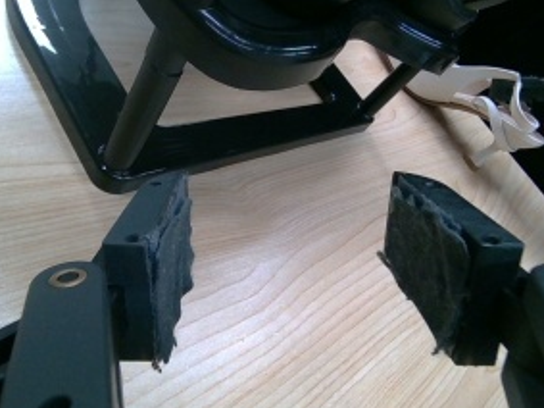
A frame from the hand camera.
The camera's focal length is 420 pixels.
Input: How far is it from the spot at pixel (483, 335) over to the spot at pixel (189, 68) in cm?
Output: approx. 26 cm
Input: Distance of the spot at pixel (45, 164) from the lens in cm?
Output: approx. 19 cm
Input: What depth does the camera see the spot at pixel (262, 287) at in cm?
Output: approx. 23 cm
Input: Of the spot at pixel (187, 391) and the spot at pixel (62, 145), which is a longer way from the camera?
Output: the spot at pixel (62, 145)
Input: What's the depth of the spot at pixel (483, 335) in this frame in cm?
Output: approx. 8 cm
